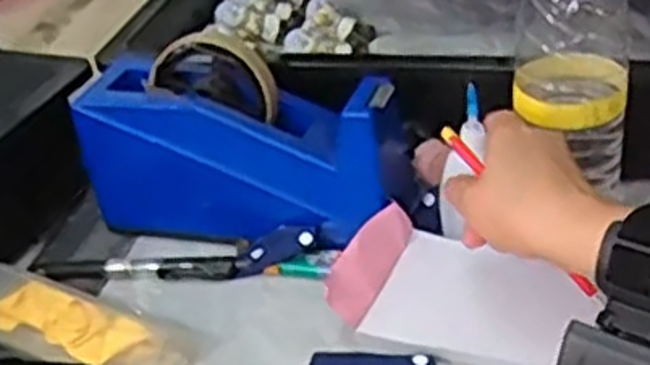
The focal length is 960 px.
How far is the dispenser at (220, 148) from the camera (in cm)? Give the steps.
Opposite edges: (79, 142), (412, 173)
Actual size ≈ 21.1 cm
Apparent size = √((412 - 79)² + (173 - 142)²) = 334 px
Distance from the camera = focal length × actual size / apparent size = 960 × 21.1 / 334 = 60.6 cm
